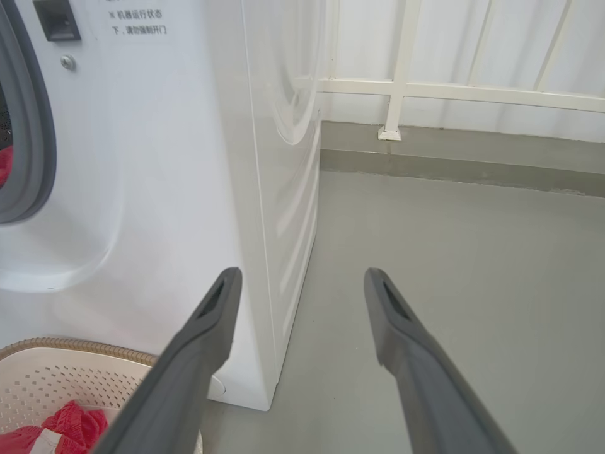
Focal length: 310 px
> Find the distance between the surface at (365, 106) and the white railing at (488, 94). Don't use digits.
thirty-nine centimetres
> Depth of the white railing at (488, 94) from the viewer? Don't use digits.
one hundred centimetres
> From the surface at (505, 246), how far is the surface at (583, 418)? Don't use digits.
forty-two centimetres
